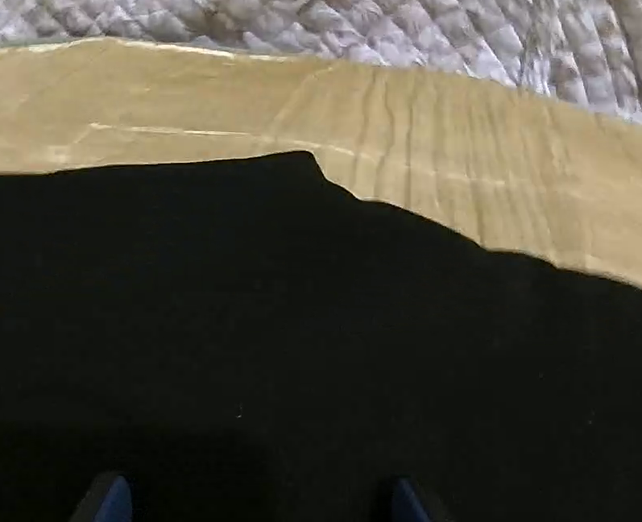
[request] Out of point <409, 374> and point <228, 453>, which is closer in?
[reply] Point <228, 453> is closer.
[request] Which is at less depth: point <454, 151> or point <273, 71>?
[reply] Point <454, 151> is the nearer one.
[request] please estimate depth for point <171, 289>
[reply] 155 mm, roughly.
